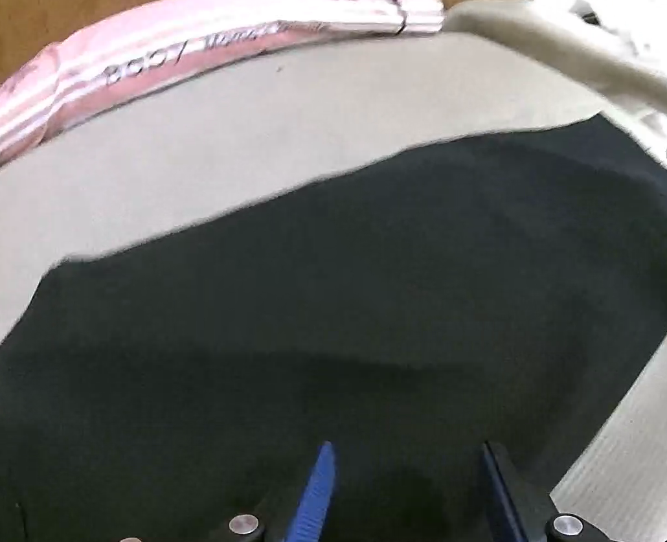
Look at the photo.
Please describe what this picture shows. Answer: A large piece of dark fabric lies spread on a beige, fabric-covered surface, with a pink and white striped item bearing dark lettering behind it and the tips of a gripper visible at the bottom edge.
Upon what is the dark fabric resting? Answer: A beige, fabric-covered surface
Is the camera more than 0.23 meters away from the spot at x=281, y=142? (yes/no) Answer: yes
What's the depth of the beige sheet at x=142, y=153 in this frame? Answer: 0.300 meters from the camera.
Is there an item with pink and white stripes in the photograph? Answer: Yes, an item with pink and white stripes is visible at the top of the photograph.
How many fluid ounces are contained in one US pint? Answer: One US pint contains 16 US fluid ounces.
So is the point at x=283, y=320 further from the camera than 0.11 meters, would you say? (yes/no) Answer: yes
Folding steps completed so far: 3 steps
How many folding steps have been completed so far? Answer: 3 steps
